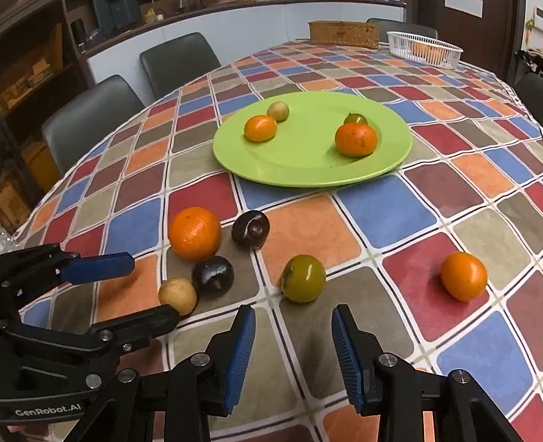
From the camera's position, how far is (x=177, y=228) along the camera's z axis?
0.570ft

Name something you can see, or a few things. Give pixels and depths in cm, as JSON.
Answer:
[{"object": "green tomato-like fruit", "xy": [303, 278], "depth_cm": 14.0}, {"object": "small orange", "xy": [464, 276], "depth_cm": 12.1}]

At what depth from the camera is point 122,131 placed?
45.0 cm

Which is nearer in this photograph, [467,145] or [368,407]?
[368,407]

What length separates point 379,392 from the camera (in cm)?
6.1

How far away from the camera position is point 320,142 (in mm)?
267

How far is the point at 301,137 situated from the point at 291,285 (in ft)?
0.63

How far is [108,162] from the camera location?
1.176 feet

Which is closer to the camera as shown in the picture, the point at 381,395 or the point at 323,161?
the point at 381,395

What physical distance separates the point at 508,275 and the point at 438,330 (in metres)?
0.09

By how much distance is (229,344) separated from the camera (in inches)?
3.25

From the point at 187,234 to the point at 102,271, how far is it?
7.2cm

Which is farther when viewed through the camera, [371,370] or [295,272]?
[295,272]

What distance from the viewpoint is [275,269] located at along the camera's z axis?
17.4 centimetres

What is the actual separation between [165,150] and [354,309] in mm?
314

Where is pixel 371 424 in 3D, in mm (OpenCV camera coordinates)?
(52, 108, 96)

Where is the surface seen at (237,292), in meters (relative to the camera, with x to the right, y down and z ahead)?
(-0.023, 0.048, 0.166)

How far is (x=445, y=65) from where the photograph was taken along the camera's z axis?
1.752 ft
